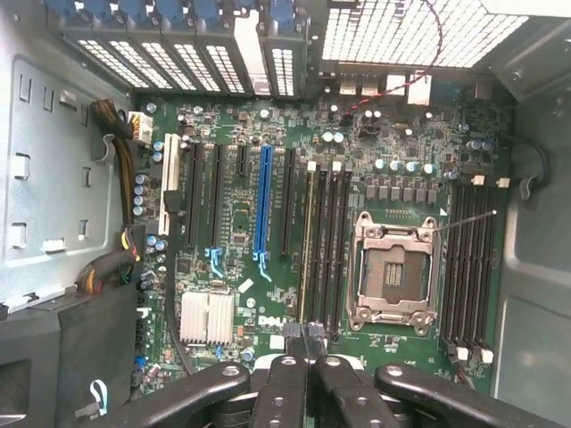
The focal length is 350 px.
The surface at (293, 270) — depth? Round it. Around 31 cm
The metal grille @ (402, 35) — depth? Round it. Around 22 cm
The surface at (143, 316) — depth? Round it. Around 31 cm
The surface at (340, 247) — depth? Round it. Around 30 cm
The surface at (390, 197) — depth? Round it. Around 30 cm
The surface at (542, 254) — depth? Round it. Around 26 cm
